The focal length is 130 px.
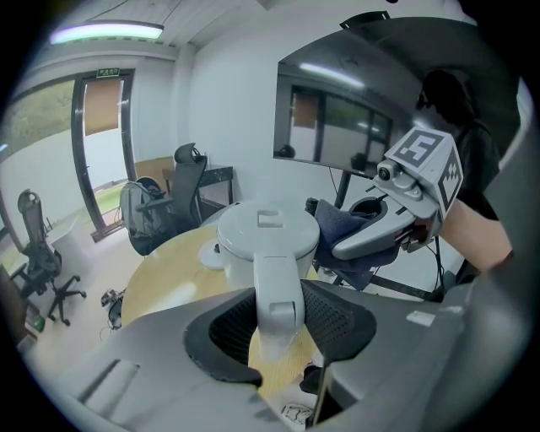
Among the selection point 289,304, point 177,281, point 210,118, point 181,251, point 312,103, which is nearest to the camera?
point 289,304

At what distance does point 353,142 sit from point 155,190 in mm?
1204

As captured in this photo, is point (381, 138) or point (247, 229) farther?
point (381, 138)

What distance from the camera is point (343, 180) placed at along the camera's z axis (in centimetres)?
61.3

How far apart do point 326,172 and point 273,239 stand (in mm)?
985

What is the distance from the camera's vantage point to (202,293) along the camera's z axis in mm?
278

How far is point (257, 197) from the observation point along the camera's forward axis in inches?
53.38

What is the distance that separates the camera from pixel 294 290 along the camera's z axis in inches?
3.47

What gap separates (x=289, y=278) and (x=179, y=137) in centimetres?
227.9

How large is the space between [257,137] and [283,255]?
1254 millimetres

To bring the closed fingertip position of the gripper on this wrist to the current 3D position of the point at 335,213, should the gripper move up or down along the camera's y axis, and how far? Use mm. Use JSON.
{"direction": "up", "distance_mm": 57}

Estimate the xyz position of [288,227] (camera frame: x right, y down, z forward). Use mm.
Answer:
(16, 11, 132)

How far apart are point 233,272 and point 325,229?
10.8 centimetres

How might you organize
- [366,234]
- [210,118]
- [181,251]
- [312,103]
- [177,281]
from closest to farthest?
1. [366,234]
2. [177,281]
3. [181,251]
4. [312,103]
5. [210,118]

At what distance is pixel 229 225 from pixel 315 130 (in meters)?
0.655

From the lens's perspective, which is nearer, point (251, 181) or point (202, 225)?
point (202, 225)

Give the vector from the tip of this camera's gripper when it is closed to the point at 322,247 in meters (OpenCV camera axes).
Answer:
(0.048, -0.019, 0.027)

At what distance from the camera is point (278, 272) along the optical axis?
9.9cm

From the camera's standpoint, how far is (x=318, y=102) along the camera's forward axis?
1.543 ft

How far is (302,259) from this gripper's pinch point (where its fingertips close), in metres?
0.024

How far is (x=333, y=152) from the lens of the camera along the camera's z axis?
50.5 centimetres

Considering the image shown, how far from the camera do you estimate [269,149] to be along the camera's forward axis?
1078 mm

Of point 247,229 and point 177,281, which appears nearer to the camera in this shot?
point 247,229

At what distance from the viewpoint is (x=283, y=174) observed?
1115 mm

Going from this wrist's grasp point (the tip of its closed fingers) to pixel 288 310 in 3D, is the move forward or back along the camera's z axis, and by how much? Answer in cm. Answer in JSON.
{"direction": "back", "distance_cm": 3.4}

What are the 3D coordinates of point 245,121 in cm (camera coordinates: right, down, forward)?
(-27.6, -93.3, 106.4)

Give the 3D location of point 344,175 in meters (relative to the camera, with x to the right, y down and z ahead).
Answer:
(0.374, -0.219, 0.600)
